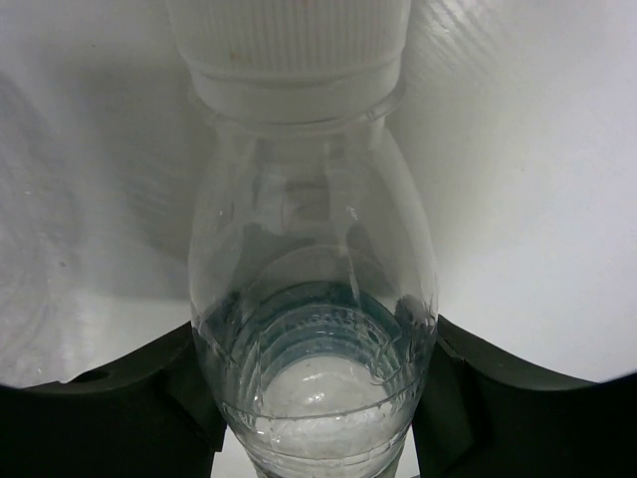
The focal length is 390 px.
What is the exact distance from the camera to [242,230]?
0.404 ft

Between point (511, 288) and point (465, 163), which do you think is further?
point (511, 288)

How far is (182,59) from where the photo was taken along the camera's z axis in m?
0.089

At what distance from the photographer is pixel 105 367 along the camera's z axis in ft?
0.264

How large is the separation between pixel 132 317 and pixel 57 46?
10.2 cm

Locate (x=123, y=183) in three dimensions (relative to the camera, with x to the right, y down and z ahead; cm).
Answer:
(-5.7, -1.7, 11.0)

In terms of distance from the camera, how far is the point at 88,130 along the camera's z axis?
9.8 centimetres

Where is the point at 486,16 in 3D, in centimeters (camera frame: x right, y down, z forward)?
(3.5, -5.0, 8.6)

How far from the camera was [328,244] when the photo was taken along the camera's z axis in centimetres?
12.6

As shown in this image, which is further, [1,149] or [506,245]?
[506,245]

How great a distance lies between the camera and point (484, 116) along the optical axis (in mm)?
102

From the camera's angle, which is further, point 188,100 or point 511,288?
point 511,288

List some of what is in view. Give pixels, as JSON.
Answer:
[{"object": "green-labelled clear bottle", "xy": [314, 279]}]

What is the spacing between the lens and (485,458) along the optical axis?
0.065 meters

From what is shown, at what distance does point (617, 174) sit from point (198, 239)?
0.133 meters

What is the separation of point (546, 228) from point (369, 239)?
0.202 feet

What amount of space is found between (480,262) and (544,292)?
0.039 metres

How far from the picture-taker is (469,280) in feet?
0.496
